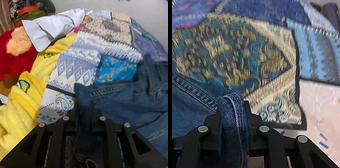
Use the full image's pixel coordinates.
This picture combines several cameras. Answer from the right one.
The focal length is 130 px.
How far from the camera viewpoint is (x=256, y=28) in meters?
0.199

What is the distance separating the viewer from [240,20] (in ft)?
0.658

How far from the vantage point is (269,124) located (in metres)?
0.135

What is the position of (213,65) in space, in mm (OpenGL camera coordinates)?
(-51, 23, -147)

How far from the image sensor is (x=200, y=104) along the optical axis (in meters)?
0.110

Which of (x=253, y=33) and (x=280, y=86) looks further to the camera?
(x=253, y=33)

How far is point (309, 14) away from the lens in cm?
28.3

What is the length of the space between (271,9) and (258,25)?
90 mm

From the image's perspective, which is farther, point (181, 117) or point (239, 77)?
point (239, 77)

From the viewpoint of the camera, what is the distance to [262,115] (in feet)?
0.458

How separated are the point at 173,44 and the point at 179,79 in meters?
0.074

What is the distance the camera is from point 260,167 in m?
0.114

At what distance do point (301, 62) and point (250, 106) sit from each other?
11.0 centimetres

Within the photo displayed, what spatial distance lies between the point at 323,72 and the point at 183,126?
21.1 cm

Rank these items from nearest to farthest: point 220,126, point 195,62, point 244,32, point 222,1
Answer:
point 220,126 → point 195,62 → point 244,32 → point 222,1

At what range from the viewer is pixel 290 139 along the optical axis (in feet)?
0.258

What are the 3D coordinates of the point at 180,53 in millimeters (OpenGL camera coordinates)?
(-102, 41, -146)

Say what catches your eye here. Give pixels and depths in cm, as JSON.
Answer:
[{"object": "bedspread", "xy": [232, 47], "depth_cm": 16.3}]
